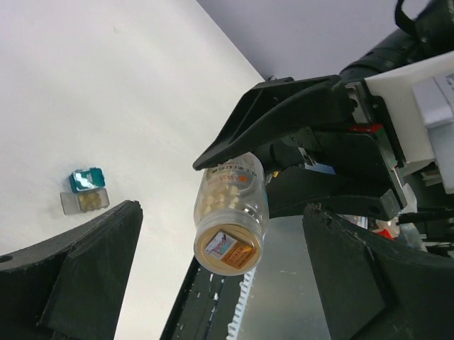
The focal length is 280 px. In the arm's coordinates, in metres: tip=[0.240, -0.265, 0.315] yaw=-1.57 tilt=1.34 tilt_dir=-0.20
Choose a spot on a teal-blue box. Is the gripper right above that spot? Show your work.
Teal-blue box: pixel (82, 180)
Spot straight below the gripper: (206, 210)
Error right in the picture ≈ -0.014 m
Error up in the picture ≈ 0.090 m
Picture right, in the arm's axes = (cos(yaw), sin(yaw)) = (cos(-1.57), sin(-1.57)) = (0.001, -1.000)
Picture up, in the arm's axes = (-sin(yaw), cos(yaw)) = (1.000, 0.001)
Move = error right × picture right + error up × picture up = -0.014 × (0.001, -1.000) + 0.090 × (1.000, 0.001) = (0.090, 0.014) m
Target = tip + move = (0.240, -0.265) + (0.090, 0.014) = (0.330, -0.251) m
Distance to move = √(0.090² + 0.014²) = 0.091 m
Lined up (within 0.02 m)? 0.091 ≥ 0.02, so no
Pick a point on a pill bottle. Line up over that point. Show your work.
Pill bottle: pixel (230, 208)
Spot straight below the gripper: (206, 210)
Error right in the picture ≈ 0.012 m
Error up in the picture ≈ 0.002 m
Picture right, in the arm's axes = (cos(yaw), sin(yaw)) = (cos(-1.57), sin(-1.57)) = (0.001, -1.000)
Picture up, in the arm's axes = (-sin(yaw), cos(yaw)) = (1.000, 0.001)
Move = error right × picture right + error up × picture up = 0.012 × (0.001, -1.000) + 0.002 × (1.000, 0.001) = (0.002, -0.012) m
Target = tip + move = (0.240, -0.265) + (0.002, -0.012) = (0.242, -0.277) m
Distance to move = √(0.002² + (-0.012)²) = 0.012 m
Lined up to begin with (within 0.02 m)? 0.012 < 0.02, so yes
